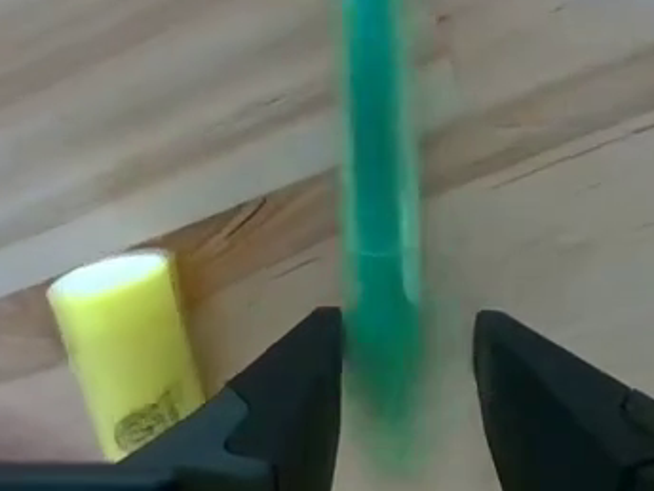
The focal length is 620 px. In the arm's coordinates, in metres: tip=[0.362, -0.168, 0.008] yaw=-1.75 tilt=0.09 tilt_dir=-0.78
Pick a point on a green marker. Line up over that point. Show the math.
Green marker: at (373, 212)
Spot straight below the gripper: (417, 336)
Error right in the picture ≈ -0.007 m
Error up in the picture ≈ 0.023 m
Picture right, in the arm's axes = (cos(yaw), sin(yaw)) = (cos(-1.75), sin(-1.75)) = (-0.178, -0.984)
Picture up, in the arm's axes = (-sin(yaw), cos(yaw)) = (0.984, -0.178)
Move = error right × picture right + error up × picture up = -0.007 × (-0.178, -0.984) + 0.023 × (0.984, -0.178) = (0.024, 0.003) m
New position = tip + move = (0.362, -0.168) + (0.024, 0.003) = (0.386, -0.165) m
Distance to move = √(0.024² + 0.003²) = 0.024 m
Lined up before moving (within 0.02 m)? 0.024 ≥ 0.02, so no
